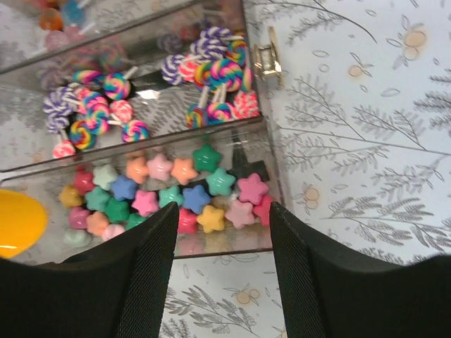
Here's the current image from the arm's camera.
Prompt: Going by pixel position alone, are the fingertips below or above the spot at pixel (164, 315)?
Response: above

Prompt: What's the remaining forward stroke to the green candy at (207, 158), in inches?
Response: 2.8

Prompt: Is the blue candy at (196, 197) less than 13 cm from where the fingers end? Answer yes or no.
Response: yes

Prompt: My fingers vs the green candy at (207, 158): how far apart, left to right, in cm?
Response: left 1.4

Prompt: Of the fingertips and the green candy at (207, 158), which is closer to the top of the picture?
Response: the green candy at (207, 158)

